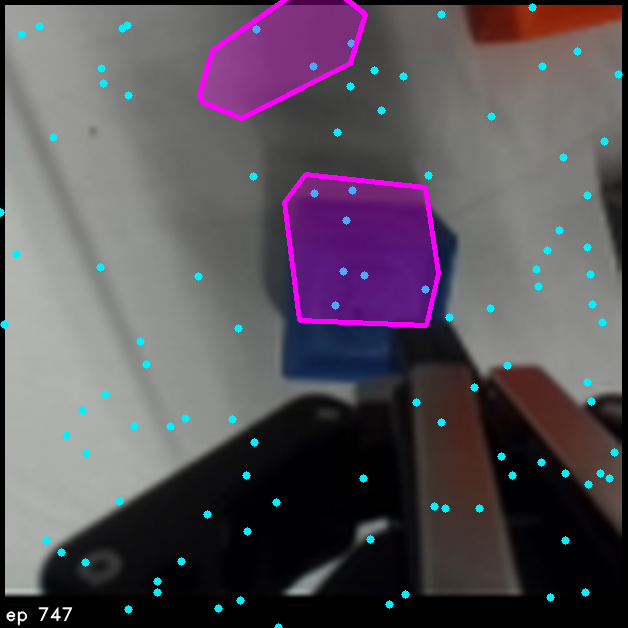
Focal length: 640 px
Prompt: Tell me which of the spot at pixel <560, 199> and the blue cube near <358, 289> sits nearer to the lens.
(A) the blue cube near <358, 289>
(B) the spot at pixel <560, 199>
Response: (A)

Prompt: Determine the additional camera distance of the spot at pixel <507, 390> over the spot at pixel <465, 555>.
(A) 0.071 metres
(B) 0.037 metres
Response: (B)

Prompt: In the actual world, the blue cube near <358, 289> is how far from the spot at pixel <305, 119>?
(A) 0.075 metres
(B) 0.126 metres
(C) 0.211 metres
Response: (A)

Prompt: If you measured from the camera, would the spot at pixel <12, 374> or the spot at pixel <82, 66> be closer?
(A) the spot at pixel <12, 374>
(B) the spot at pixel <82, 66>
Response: (B)

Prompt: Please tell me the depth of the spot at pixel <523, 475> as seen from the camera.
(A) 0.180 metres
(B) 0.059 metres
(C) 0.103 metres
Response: (C)

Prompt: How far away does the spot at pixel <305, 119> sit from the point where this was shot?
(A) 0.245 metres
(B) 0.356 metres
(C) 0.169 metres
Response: (A)

